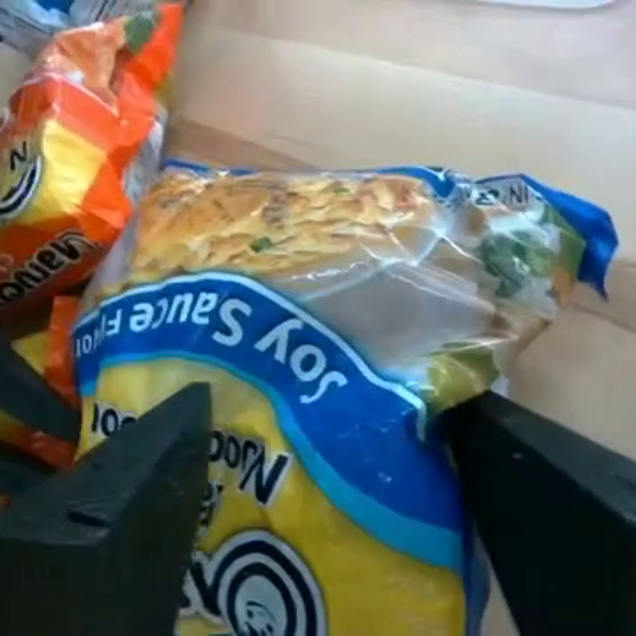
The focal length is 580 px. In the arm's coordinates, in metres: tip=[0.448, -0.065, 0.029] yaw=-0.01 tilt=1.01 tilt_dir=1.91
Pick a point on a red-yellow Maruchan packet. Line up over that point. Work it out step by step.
Red-yellow Maruchan packet: pixel (55, 161)
Where the gripper would land: (344, 416)
Error right in the picture: about -0.072 m
Error up in the picture: about 0.079 m
Picture right, in the arm's axes = (cos(yaw), sin(yaw)) = (cos(-0.01), sin(-0.01)) = (1.000, -0.010)
Picture up, in the arm's axes = (-sin(yaw), cos(yaw)) = (0.010, 1.000)
Move = error right * picture right + error up * picture up = -0.072 * (1.000, -0.010) + 0.079 * (0.010, 1.000) = (-0.071, 0.080) m
New position = tip + move = (0.448, -0.065) + (-0.071, 0.080) = (0.377, 0.015) m
Distance to move = sqrt((-0.071)^2 + 0.080^2) = 0.107 m
Lined up before the move (within 0.02 m)? 0.107 >= 0.02, so no
